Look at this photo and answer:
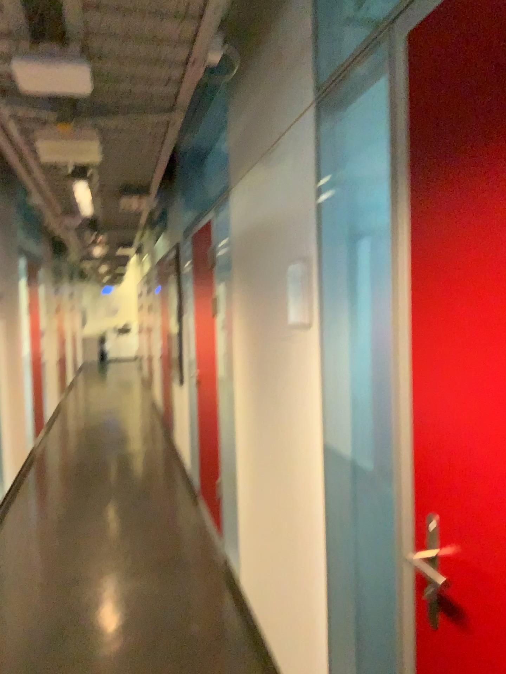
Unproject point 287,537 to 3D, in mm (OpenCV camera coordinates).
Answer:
(133, 781, 2113)

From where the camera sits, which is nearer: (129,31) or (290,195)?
(129,31)

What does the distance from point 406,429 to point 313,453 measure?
0.61 meters

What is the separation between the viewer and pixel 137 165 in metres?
2.98

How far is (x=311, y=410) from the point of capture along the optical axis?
5.84 ft

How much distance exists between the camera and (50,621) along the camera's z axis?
2.79 m

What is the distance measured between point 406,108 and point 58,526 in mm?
3775

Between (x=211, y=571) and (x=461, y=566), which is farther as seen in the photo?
(x=211, y=571)

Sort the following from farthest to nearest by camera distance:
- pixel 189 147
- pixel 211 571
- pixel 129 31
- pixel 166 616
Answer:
1. pixel 189 147
2. pixel 211 571
3. pixel 166 616
4. pixel 129 31

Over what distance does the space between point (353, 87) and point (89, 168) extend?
1680mm

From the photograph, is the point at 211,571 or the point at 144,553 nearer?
the point at 211,571

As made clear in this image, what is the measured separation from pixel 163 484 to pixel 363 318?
144 inches

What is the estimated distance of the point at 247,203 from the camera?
8.43ft

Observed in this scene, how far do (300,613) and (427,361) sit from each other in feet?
4.23

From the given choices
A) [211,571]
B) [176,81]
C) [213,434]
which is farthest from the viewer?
[213,434]

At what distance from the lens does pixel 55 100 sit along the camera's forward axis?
193cm

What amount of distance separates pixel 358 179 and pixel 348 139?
0.13 meters

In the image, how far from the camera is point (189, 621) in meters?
2.74

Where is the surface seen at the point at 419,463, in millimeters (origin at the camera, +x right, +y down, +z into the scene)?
(346, 277, 1164)

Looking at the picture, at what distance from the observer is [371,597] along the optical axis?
1626 millimetres

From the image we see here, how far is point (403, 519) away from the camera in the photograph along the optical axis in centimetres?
126

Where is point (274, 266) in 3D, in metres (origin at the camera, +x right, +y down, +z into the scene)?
(0.08, -0.24, 2.14)

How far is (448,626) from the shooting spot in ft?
3.53
